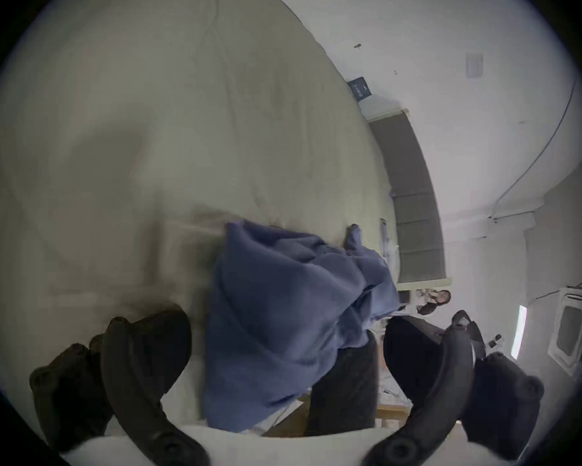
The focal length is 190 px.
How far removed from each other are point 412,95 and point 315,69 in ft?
3.75

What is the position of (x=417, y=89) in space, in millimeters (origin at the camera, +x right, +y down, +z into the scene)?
(875, -986, 817)

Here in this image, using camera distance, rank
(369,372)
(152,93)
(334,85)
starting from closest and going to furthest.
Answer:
(152,93)
(369,372)
(334,85)

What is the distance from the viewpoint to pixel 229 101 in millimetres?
112

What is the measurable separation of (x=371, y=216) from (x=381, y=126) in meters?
0.98

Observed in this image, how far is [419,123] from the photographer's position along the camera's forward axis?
1144 millimetres

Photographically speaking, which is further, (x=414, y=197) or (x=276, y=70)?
(x=414, y=197)

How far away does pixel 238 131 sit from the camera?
0.394ft

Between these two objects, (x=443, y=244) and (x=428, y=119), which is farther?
(x=428, y=119)

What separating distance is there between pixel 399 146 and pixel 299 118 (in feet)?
3.67

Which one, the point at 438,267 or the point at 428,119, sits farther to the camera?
the point at 428,119

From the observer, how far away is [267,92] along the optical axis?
6.09 inches

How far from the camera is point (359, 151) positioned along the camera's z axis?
1.668 ft

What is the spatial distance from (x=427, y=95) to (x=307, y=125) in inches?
56.06

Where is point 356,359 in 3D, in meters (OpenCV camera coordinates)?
(0.140, 0.271, 0.322)

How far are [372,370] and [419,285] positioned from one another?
74.6 cm

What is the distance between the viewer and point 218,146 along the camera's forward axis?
0.346 feet

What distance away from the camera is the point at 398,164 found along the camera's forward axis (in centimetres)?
97.1

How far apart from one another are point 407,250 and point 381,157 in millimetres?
563

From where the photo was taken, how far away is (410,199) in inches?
35.83

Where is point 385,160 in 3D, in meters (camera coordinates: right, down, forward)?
(0.598, -0.455, 1.020)

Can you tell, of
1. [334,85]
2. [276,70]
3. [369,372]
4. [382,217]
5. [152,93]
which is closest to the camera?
[152,93]

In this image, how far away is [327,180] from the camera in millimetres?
254
